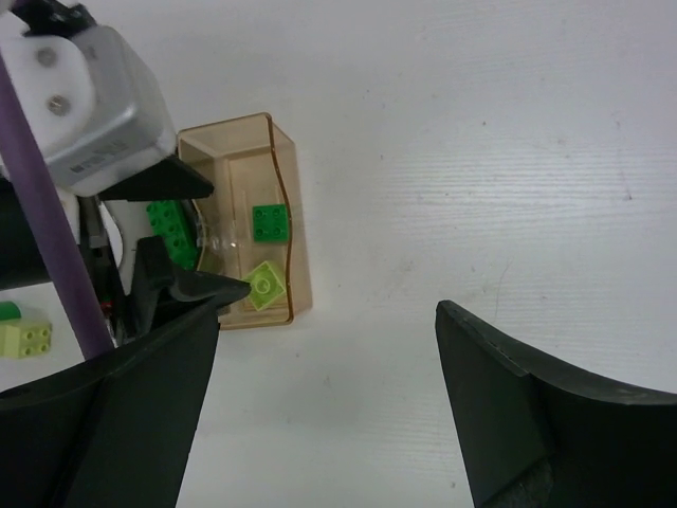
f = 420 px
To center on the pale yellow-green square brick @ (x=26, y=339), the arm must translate left.
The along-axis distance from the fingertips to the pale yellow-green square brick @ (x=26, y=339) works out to 11.9 cm.
